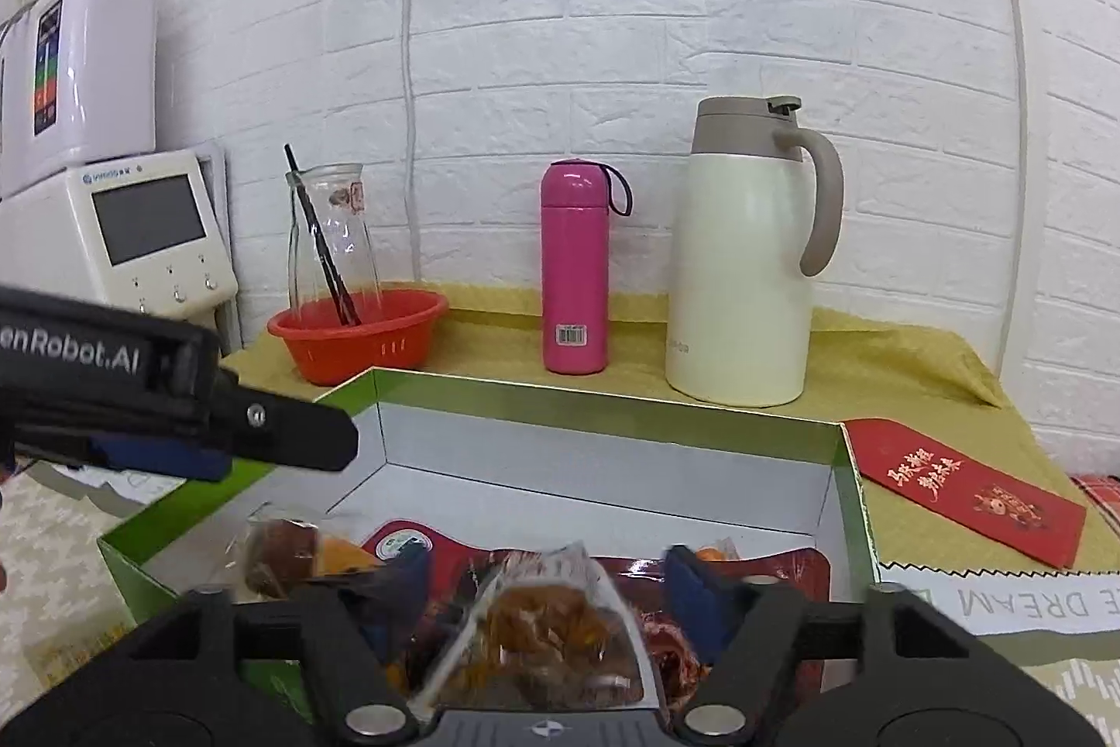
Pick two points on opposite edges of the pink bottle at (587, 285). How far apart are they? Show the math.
Actual size ≈ 19.8 cm
Opposite edges: (586, 160), (588, 373)
Size in the image = sqrt((588 - 586)^2 + (373 - 160)^2) = 213 px
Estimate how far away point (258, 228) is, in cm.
66.9
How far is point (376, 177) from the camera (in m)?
0.605
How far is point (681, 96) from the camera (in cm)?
49.3
